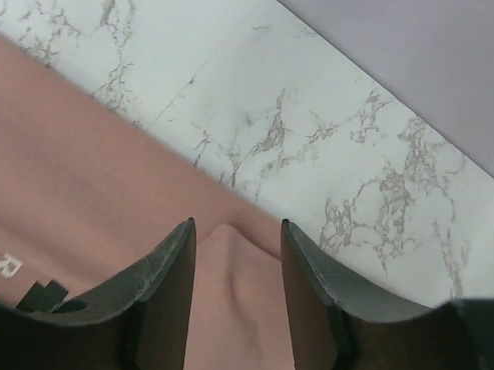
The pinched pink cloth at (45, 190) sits 6.6 in from the gripper's fingertips.
